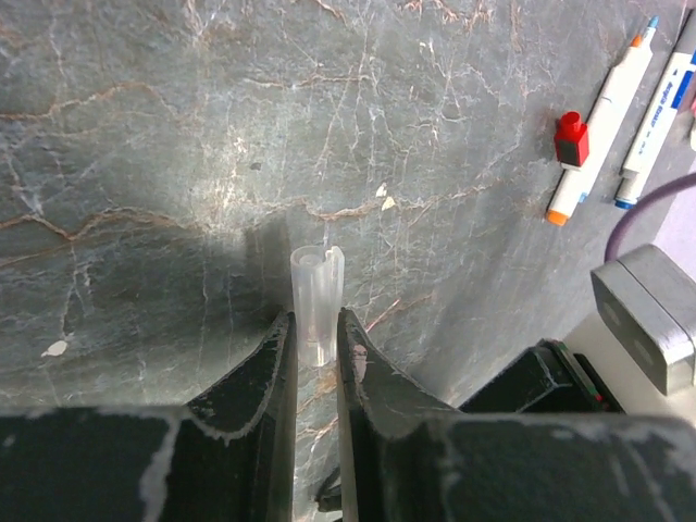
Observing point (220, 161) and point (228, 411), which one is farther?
point (220, 161)

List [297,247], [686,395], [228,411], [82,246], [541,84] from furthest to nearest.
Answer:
[541,84]
[686,395]
[297,247]
[82,246]
[228,411]

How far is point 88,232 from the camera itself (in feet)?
0.307

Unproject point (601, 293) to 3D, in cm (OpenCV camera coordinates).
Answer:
(9.5, 1.2, 18.1)

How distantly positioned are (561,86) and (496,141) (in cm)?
5.8

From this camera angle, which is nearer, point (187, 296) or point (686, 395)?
point (187, 296)

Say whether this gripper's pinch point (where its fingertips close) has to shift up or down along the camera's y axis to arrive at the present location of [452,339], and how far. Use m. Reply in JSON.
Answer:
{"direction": "down", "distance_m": 0.024}

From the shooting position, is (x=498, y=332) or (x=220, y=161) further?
(x=498, y=332)

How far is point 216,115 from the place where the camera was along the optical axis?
0.105m

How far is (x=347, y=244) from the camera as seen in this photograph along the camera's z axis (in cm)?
15.9

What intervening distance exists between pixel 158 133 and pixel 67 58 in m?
0.021

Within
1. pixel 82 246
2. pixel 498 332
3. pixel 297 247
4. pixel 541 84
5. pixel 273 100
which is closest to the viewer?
pixel 82 246

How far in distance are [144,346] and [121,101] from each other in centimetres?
5.9

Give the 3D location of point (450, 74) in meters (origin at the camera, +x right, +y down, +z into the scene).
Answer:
(0.035, -0.064, 0.164)

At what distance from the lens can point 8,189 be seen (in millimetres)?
80

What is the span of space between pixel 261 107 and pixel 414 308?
127 mm

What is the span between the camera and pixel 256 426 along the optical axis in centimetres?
6.1

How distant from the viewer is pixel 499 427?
34mm

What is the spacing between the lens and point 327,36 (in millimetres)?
119

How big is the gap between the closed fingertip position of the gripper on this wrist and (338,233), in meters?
0.029

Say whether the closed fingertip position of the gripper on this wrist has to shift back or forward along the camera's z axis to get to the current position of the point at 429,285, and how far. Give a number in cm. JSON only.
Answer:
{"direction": "forward", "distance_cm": 6.5}

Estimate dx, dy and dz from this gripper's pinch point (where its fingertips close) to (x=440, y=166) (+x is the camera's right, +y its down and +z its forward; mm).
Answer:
(46, -55, 34)

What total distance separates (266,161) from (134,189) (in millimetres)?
35

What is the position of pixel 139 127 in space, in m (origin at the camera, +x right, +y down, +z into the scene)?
(-0.042, -0.027, 0.093)

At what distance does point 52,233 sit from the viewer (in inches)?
3.48

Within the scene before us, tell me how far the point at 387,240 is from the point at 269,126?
0.073m

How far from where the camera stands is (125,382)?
0.114 metres
